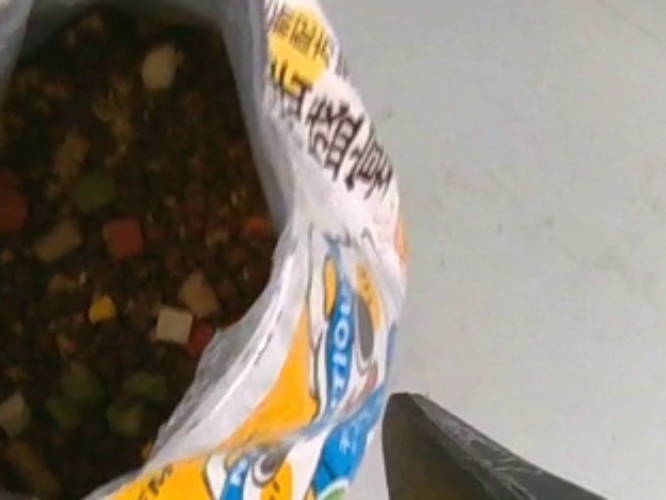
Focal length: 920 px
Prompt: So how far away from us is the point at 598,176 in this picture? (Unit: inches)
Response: ~20.3 in

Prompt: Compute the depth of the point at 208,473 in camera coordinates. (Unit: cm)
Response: ~23.3 cm

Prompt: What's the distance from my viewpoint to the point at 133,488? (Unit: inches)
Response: ~7.7 in

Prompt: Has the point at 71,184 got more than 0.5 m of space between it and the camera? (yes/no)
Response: No

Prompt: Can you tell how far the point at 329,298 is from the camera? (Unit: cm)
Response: ~25.2 cm

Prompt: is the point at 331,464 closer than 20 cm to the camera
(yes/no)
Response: No

